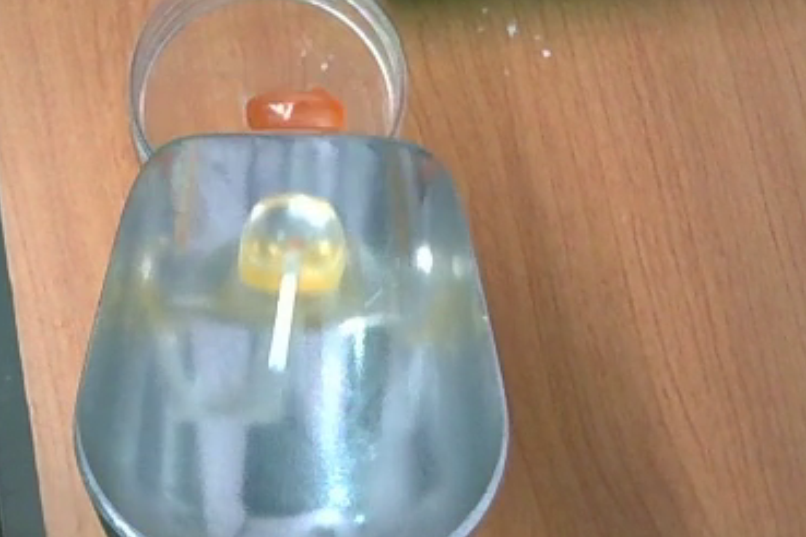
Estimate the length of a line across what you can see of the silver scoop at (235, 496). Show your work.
True span ≈ 5.3 cm
Opposite edges: (90, 496), (492, 496)
Span in pixels = 492 - 90 = 402 px
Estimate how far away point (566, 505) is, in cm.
28.9
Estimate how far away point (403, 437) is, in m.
0.123
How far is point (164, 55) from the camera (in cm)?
19.8
